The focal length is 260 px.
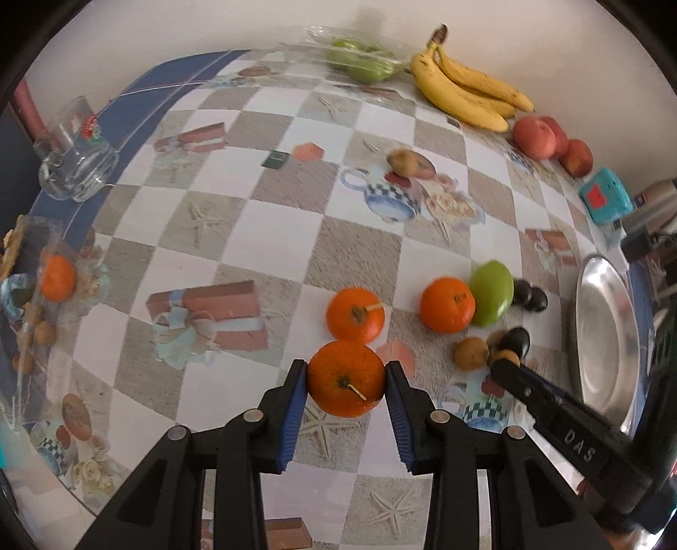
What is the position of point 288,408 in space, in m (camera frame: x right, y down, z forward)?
(-0.017, 0.043, 0.076)

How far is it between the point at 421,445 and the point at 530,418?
0.20m

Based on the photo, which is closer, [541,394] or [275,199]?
[541,394]

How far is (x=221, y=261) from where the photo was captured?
18.3cm

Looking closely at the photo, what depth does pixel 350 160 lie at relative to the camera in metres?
0.23

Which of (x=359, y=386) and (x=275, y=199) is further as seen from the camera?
(x=275, y=199)

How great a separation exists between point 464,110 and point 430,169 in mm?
148

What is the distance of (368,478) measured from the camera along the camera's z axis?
0.447 ft

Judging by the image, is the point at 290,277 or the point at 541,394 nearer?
the point at 541,394

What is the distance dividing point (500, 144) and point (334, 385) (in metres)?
0.39

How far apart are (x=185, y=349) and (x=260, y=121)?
23.8cm

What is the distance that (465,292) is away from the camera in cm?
16.0

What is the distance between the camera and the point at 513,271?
0.21 m

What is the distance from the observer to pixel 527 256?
0.22 m

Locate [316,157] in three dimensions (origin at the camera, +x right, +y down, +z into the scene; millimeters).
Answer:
(-21, -112, 230)

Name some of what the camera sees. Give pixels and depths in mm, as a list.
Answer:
- checkered-cloth table (220, 236): 190 mm
- round orange tangerine (345, 378): 102 mm

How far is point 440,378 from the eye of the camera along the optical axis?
167mm

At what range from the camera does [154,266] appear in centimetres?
17.4
